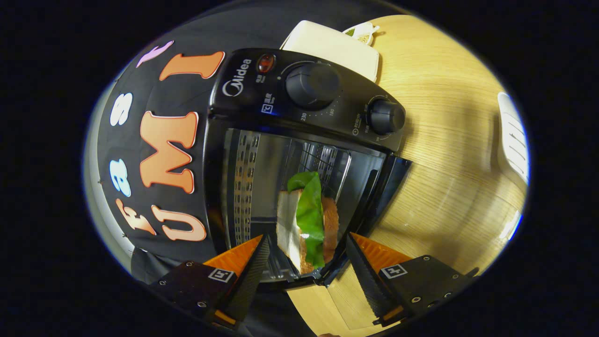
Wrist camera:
**What is the true 3D distance from the point at (414, 187) to the point at (192, 120), in m?**
approx 0.624 m

**What is the true 3D distance from the point at (302, 277) to the point at (418, 248), in m?**
approx 0.172 m

**What is the true 3D distance from the point at (382, 252) to the point at (415, 167), in m?**
approx 0.104 m

